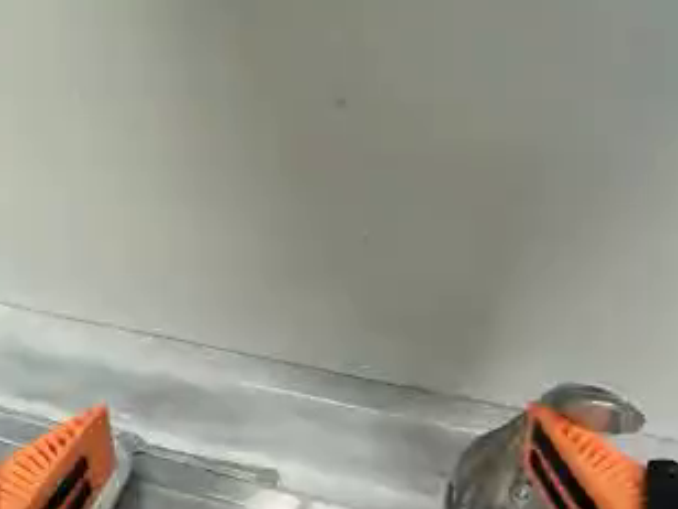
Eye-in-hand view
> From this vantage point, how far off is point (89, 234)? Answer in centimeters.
33.5
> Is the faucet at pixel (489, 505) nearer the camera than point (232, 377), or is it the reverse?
faucet at pixel (489, 505)
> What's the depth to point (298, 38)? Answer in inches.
9.0
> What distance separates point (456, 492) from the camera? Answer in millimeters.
235
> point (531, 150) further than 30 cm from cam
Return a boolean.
False
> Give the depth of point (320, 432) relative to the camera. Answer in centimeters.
38.3
